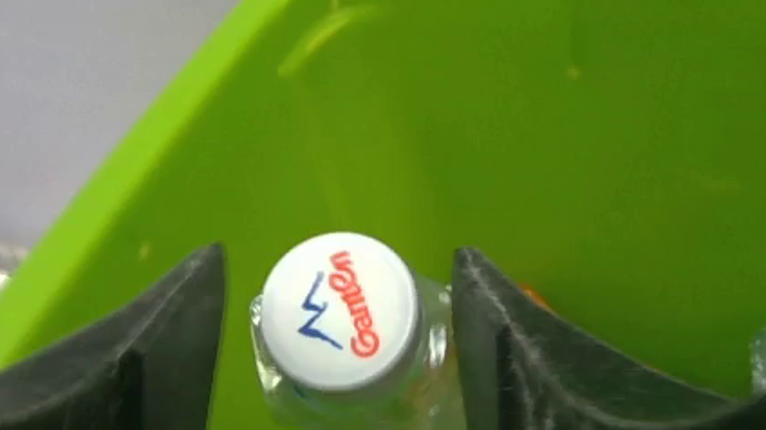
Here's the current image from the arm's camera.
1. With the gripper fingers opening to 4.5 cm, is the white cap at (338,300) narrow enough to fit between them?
yes
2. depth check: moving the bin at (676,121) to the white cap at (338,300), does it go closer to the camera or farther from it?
closer
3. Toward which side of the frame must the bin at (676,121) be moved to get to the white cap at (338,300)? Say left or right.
left
